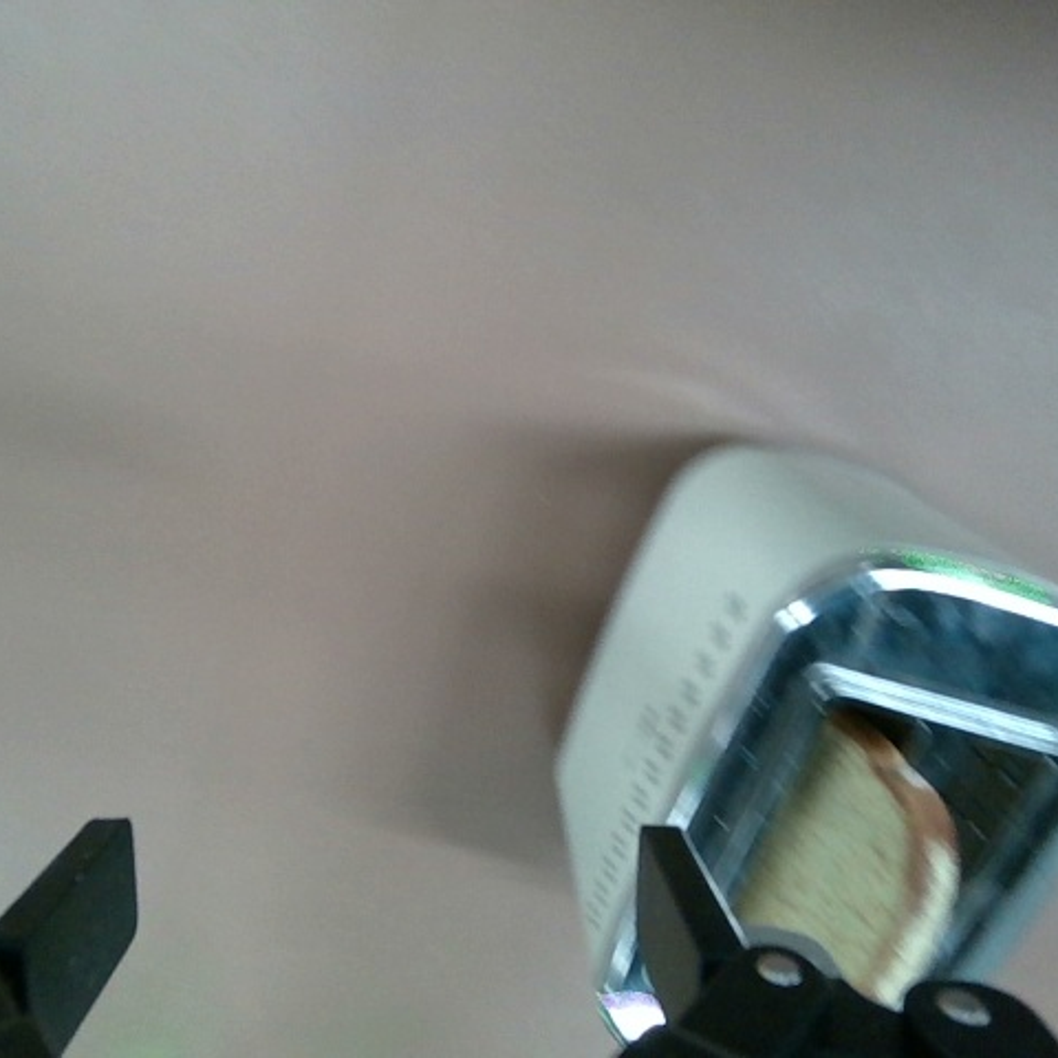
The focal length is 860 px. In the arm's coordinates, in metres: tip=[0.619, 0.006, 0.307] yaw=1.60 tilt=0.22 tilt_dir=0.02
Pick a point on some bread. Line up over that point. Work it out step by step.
Bread: at (854, 871)
Going straight down, the gripper lands at: (425, 455)
Gap right in the picture ≈ 0.153 m
Gap up in the picture ≈ -0.103 m
Picture right, in the arm's axes = (cos(yaw), sin(yaw)) = (cos(1.60), sin(1.60)) = (-0.029, 1.000)
Picture up, in the arm's axes = (-sin(yaw), cos(yaw)) = (-1.000, -0.029)
Move = gap right * picture right + gap up * picture up = 0.153 * (-0.029, 1.000) + (-0.103) * (-1.000, -0.029) = (0.099, 0.156) m
Goal = tip + move = (0.619, 0.006) + (0.099, 0.156) = (0.718, 0.162) m
Length of the move = sqrt(0.099^2 + 0.156^2) = 0.185 m
Already lined up (within 0.02 m)? 0.185 >= 0.02, so no
